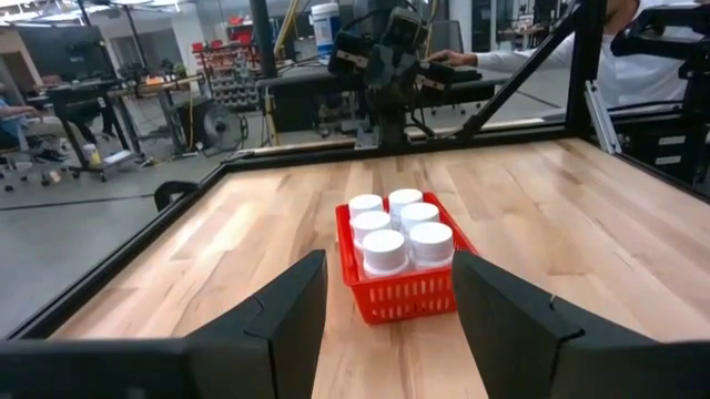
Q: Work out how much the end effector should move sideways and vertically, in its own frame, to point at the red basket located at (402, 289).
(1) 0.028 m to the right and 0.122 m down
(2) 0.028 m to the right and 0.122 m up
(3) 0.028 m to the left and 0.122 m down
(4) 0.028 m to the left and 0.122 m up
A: 1
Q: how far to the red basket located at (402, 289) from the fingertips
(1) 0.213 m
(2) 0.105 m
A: 1
